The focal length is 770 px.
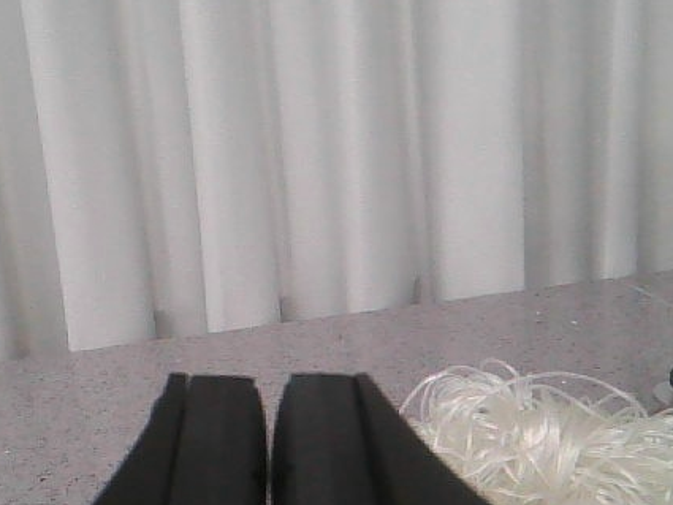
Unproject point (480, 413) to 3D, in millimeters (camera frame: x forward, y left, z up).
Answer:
(386, -69, -78)

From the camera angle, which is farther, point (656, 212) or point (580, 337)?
point (656, 212)

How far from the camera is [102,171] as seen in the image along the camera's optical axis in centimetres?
68.3

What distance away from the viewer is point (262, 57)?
28.03 inches

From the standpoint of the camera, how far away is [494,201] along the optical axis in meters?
0.769

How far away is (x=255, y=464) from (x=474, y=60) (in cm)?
68.6

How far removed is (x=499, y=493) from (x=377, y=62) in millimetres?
457

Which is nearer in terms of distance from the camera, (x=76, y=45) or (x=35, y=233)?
(x=76, y=45)

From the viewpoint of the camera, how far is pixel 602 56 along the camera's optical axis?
76.3 cm

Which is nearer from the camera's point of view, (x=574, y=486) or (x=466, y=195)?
(x=574, y=486)

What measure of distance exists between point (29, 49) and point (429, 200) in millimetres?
402

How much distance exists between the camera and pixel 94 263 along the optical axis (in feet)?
2.278

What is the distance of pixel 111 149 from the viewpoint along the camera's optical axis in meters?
0.686

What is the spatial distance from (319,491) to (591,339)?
2.017 ft

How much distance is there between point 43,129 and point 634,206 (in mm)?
573

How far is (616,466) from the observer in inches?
14.61

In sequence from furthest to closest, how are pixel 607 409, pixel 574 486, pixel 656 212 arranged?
pixel 656 212, pixel 607 409, pixel 574 486

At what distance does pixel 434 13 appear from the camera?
732 mm

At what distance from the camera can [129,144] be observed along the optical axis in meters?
0.703

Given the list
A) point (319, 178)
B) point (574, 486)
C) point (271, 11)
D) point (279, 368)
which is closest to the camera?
point (574, 486)

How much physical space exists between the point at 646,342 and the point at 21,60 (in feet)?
1.888

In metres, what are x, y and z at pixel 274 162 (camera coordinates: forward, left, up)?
(0.746, 0.060, 0.087)

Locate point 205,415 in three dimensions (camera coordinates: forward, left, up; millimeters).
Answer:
(101, 17, -21)
